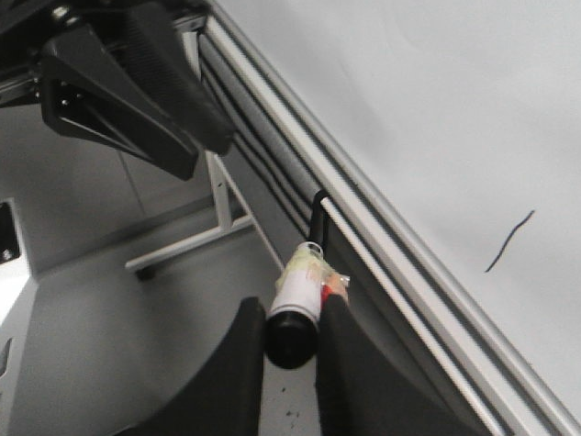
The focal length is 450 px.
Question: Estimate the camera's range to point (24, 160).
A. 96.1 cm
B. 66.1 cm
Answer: A

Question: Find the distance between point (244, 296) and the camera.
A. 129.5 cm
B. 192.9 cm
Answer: A

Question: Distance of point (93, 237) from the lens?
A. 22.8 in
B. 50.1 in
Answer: B

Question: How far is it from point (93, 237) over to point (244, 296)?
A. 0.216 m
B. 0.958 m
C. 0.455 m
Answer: C

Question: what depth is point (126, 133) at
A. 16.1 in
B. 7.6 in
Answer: B

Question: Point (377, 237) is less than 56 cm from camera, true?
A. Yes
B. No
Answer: A

